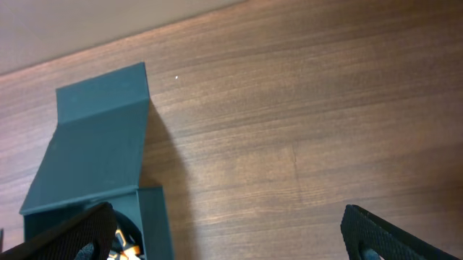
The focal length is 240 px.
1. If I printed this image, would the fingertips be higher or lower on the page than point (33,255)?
higher
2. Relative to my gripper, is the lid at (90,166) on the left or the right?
left
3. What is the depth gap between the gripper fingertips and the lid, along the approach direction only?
approx. 0.245 meters
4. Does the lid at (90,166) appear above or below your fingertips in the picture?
above
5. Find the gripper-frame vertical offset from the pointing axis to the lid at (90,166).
0.141 meters down
